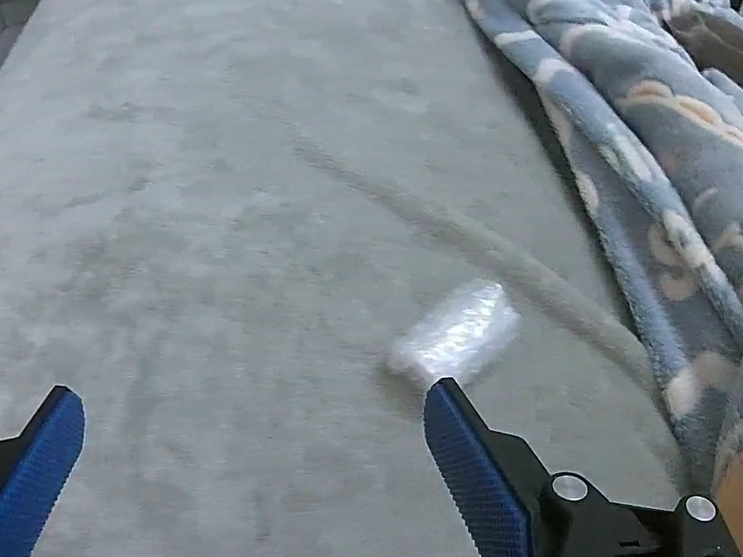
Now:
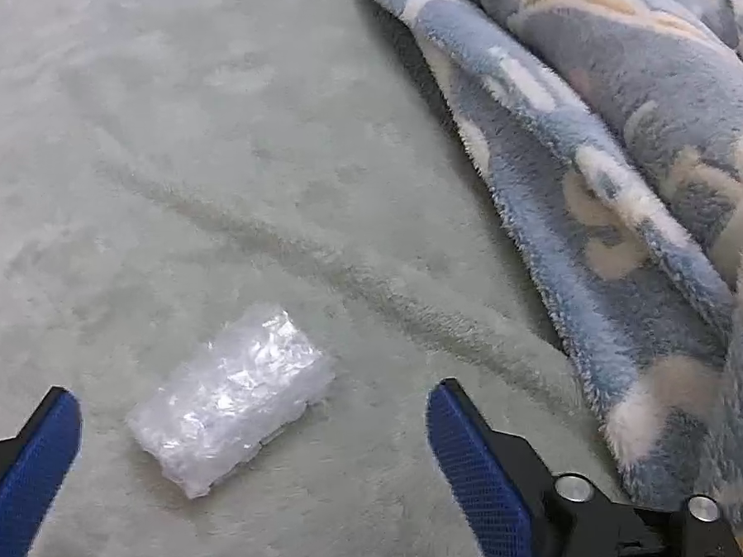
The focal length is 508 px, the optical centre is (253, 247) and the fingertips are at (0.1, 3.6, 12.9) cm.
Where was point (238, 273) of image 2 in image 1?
[433, 257]
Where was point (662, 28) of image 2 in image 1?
[729, 138]
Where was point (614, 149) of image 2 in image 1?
[686, 215]
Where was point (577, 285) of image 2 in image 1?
[653, 301]
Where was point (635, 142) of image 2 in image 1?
[699, 213]
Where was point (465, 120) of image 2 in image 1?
[582, 173]
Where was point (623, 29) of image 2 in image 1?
[704, 133]
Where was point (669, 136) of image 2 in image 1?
[722, 213]
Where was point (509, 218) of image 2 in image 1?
[610, 249]
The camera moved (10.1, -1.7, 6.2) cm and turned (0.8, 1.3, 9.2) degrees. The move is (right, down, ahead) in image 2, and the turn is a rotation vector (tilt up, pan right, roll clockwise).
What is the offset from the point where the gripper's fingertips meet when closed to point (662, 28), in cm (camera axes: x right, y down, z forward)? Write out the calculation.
In image 1: (729, 138)
Lens distortion: too large to triangulate
Estimated depth ≈ 15.1 cm
Right of the camera ≈ 17.8 cm
Down from the camera ≈ -9.5 cm
Offset = (right, down, depth) - fingertips = (17.8, -9.5, 15.1) - (0.1, 3.6, 12.9) = (17.7, -13.1, 2.2) cm
Between the fingers? no
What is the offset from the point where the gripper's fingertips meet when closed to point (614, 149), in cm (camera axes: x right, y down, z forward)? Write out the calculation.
In image 1: (686, 215)
Lens distortion: too large to triangulate
Estimated depth ≈ 15.9 cm
Right of the camera ≈ 14.1 cm
Down from the camera ≈ -3.8 cm
Offset = (right, down, depth) - fingertips = (14.1, -3.8, 15.9) - (0.1, 3.6, 12.9) = (14.0, -7.4, 3.0) cm
Between the fingers? no
